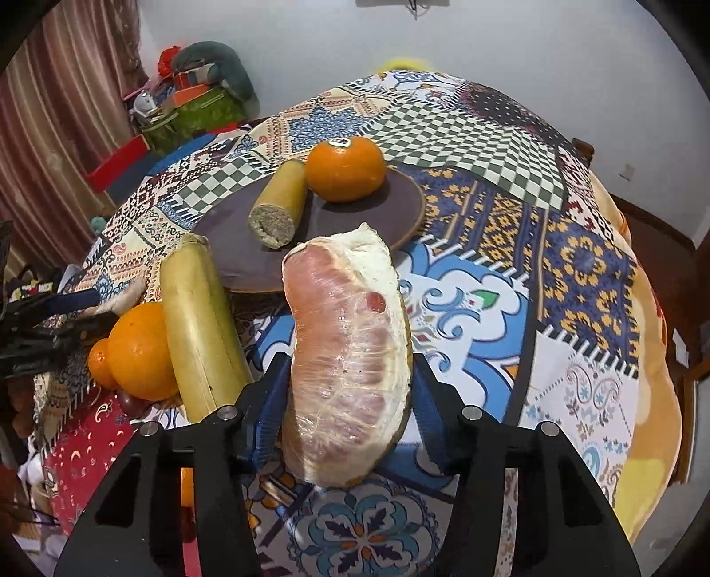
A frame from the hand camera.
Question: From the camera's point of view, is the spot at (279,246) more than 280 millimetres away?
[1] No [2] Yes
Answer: 1

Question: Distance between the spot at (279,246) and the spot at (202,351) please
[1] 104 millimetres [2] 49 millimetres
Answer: 1

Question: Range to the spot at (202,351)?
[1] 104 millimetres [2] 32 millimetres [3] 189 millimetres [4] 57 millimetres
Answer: 1

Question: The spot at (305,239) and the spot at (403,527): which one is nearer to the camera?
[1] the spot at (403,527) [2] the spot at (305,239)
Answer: 1

